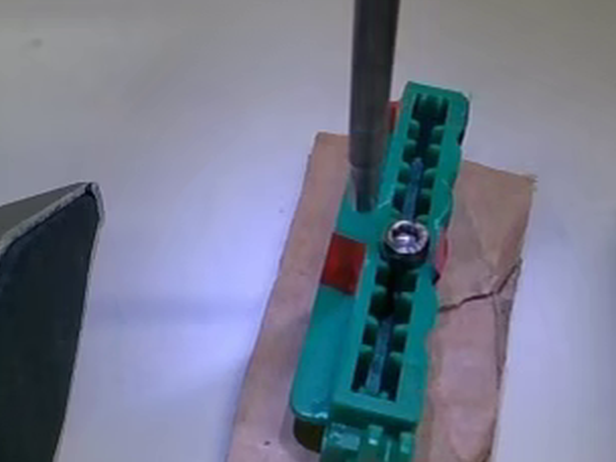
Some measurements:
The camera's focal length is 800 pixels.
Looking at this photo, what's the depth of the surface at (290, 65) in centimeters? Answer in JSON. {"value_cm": 12.2}
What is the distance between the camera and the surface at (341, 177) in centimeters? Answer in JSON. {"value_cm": 10.8}
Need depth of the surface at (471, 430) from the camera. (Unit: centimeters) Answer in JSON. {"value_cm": 8.6}
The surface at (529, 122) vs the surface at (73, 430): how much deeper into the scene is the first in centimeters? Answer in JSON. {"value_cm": 2.7}
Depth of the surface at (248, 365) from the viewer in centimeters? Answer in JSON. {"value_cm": 9.5}
